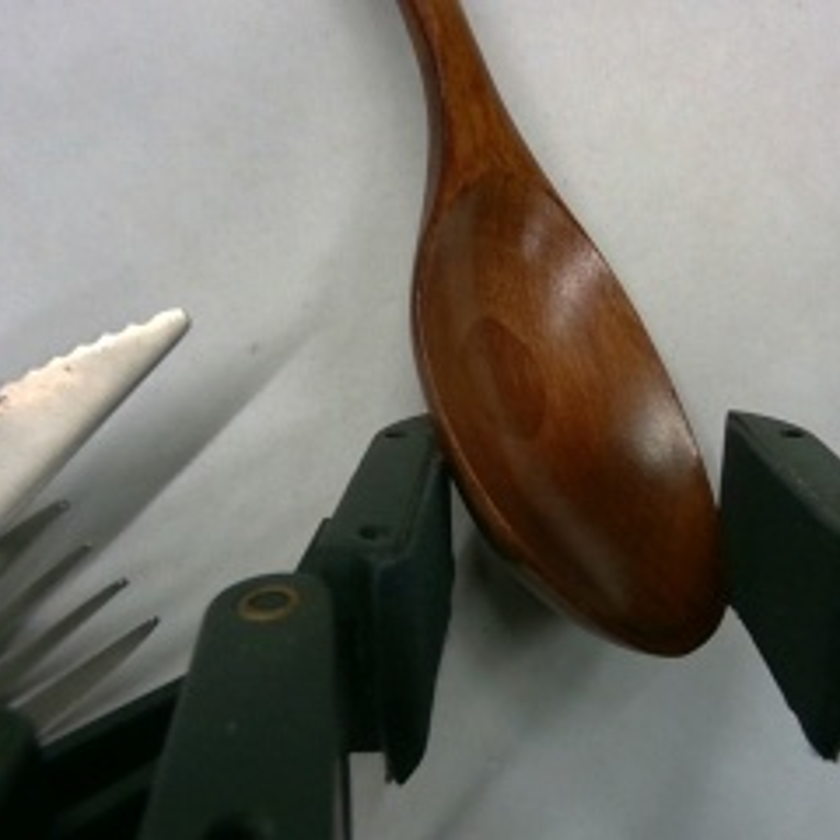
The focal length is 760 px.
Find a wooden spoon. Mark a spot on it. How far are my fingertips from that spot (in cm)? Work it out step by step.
Where the fingertips would meet: at (589, 471), depth ≈ 11.4 cm
Wooden spoon: at (565, 428), depth ≈ 8.7 cm
Ahead = object depth - fingertip depth = 8.7 - 11.4 = -2.7 cm
Right of the fingertips ≈ -0.5 cm
Down from the fingertips ≈ -0.7 cm
Straight-line distance = √(ahead² + right² + down²) = √((-2.7)² + (-0.5)² + (-0.7)²) = 2.8 cm
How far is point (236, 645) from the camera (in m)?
0.06
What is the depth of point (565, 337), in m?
0.09
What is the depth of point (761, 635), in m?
0.09
